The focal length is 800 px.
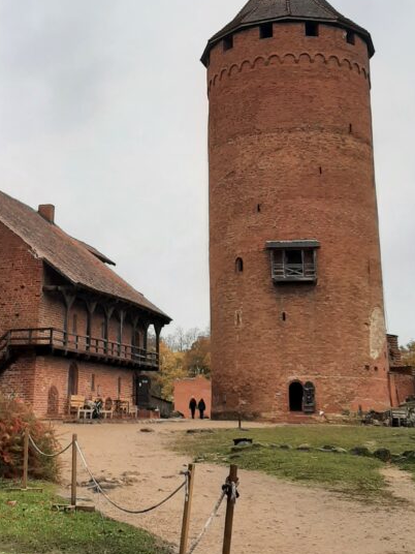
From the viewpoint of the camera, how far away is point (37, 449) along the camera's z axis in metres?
14.7

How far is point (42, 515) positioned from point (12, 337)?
1807 cm

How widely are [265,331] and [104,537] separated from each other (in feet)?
84.8

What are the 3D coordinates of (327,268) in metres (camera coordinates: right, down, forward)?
(5.31, -0.43, 36.09)

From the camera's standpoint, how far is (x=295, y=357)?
35706 mm

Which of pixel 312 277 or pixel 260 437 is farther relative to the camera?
pixel 312 277

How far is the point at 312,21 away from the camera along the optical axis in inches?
1517

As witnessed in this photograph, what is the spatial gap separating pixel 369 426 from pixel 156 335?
13277mm

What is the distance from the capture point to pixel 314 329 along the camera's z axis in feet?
118

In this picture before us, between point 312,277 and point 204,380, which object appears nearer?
point 312,277

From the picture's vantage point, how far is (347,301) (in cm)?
3624

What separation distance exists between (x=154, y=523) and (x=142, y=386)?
96.2ft

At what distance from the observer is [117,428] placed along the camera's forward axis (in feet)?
90.9

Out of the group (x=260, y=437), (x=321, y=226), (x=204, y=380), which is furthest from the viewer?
(x=204, y=380)

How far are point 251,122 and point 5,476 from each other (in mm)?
25909

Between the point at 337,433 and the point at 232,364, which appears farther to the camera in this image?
the point at 232,364

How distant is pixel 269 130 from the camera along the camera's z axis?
123 feet

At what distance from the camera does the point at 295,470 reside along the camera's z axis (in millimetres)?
17185

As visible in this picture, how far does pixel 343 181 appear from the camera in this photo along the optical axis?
37.2 metres

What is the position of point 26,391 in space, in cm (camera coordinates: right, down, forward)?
(-646, 404, 2886)

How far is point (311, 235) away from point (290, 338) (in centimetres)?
465

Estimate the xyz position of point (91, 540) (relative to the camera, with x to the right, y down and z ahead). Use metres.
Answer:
(-1.50, 3.34, 10.64)

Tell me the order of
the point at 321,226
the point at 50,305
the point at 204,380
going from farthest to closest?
the point at 204,380 > the point at 321,226 > the point at 50,305
